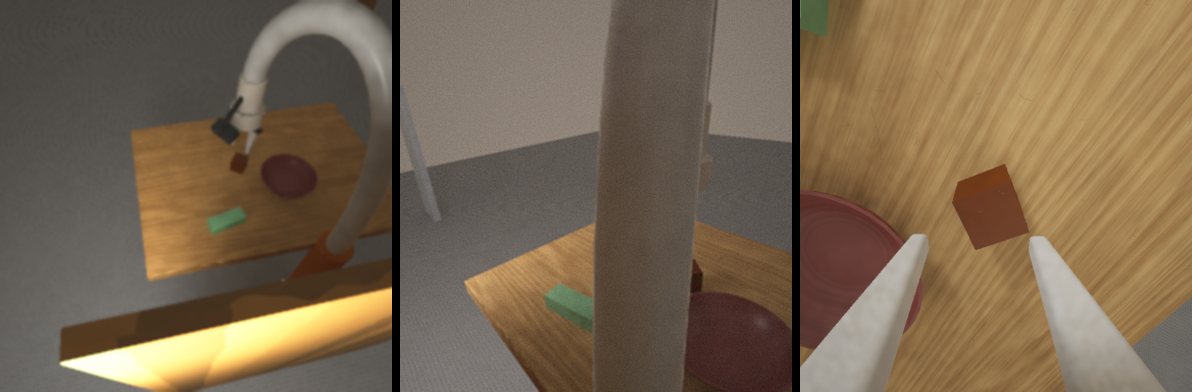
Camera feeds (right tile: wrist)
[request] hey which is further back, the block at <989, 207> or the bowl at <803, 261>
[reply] The bowl
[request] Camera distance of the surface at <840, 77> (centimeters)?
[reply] About 17.3 centimeters
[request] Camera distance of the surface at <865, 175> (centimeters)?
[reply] About 20.2 centimeters
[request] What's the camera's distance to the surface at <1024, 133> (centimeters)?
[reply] About 19.6 centimeters
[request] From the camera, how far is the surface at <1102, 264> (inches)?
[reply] About 9.8 inches
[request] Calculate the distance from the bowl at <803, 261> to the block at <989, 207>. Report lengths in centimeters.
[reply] About 19.5 centimeters
